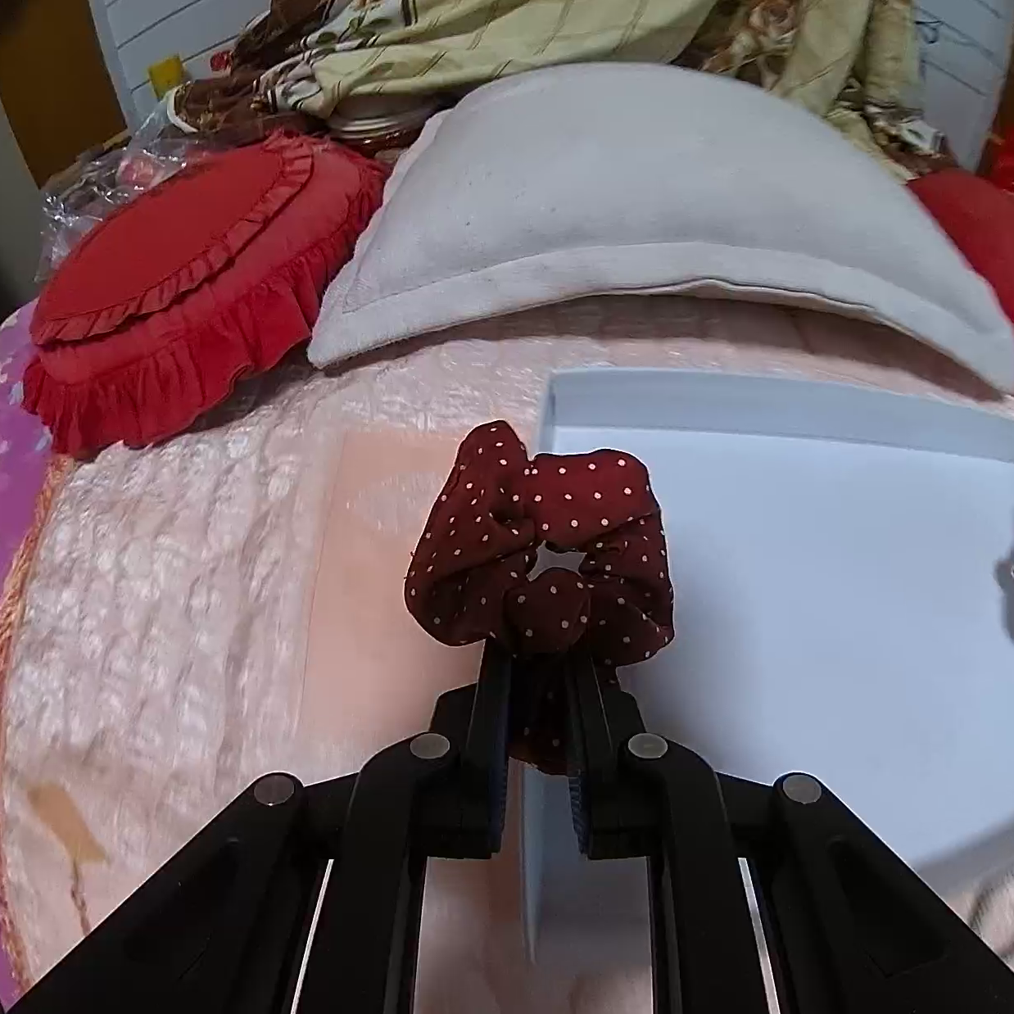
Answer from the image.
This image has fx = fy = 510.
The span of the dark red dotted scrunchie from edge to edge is 2.3 inches.
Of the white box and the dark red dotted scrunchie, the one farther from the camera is the white box.
